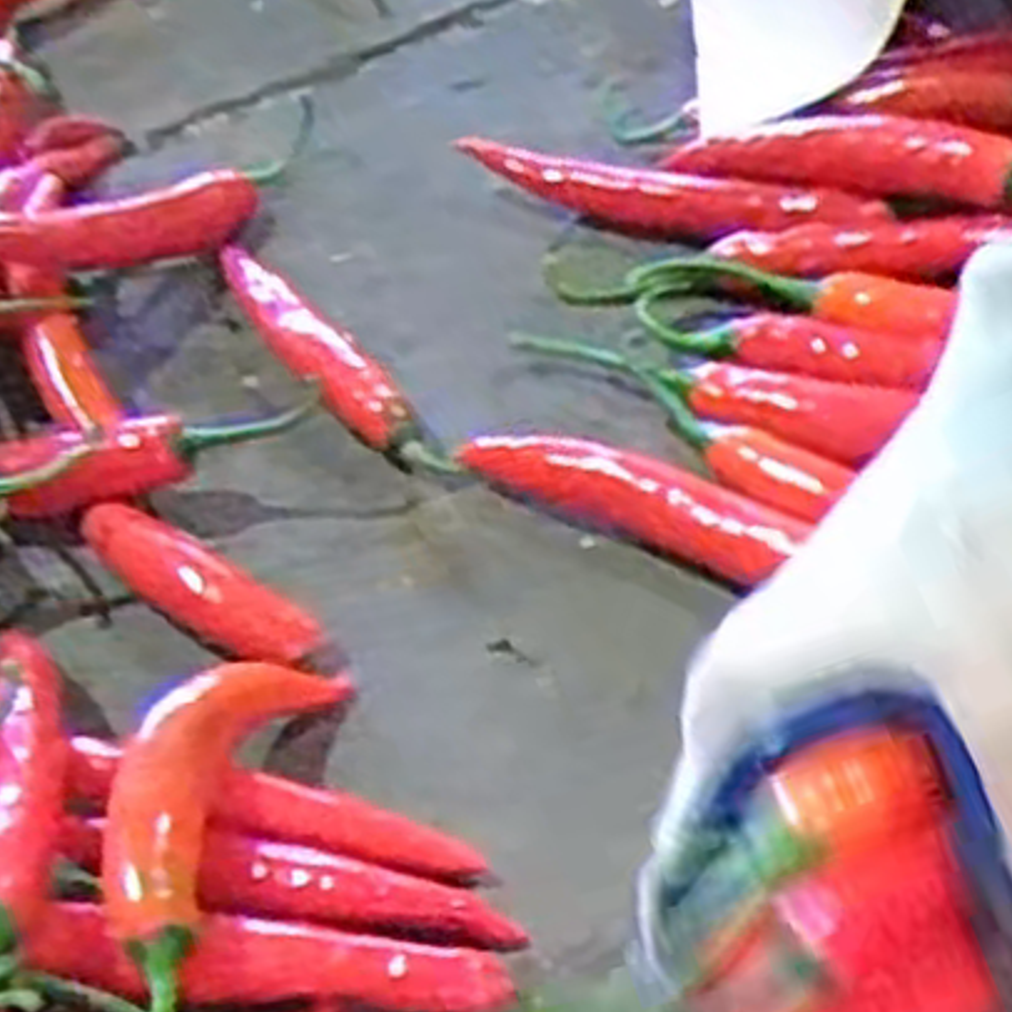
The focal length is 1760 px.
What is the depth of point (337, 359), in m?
0.531
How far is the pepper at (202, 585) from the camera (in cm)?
48.7
